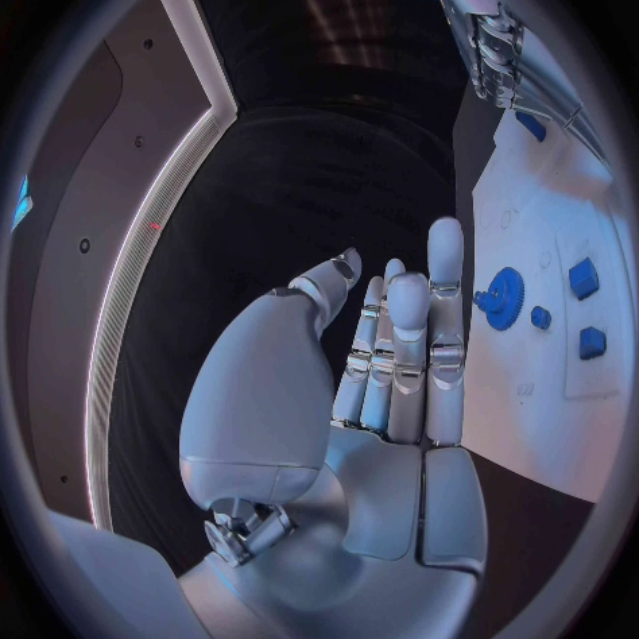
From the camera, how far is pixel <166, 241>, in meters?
0.838 meters or so.
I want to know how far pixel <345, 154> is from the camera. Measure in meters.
It's 0.730 meters away.
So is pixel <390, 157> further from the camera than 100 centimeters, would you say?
no
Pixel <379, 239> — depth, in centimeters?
62.5 centimeters from the camera.
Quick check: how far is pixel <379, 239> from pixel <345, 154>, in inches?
Around 16.4 inches.
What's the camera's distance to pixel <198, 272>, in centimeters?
The camera is 73.0 centimeters from pixel <198, 272>.
